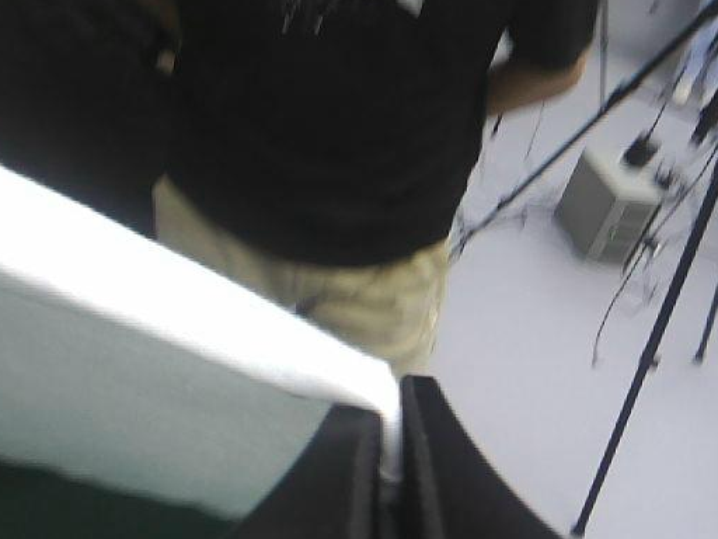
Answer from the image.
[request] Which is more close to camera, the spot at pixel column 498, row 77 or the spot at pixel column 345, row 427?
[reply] spot at pixel column 345, row 427
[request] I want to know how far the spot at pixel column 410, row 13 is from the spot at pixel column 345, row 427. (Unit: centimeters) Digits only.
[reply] 47.0
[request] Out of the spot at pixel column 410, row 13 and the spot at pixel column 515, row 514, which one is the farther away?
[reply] spot at pixel column 410, row 13
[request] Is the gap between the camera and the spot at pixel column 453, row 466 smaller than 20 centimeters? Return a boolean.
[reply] True
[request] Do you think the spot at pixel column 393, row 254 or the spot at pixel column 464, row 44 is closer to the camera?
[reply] spot at pixel column 464, row 44
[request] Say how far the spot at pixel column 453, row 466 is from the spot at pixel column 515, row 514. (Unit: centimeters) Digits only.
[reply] 1.2
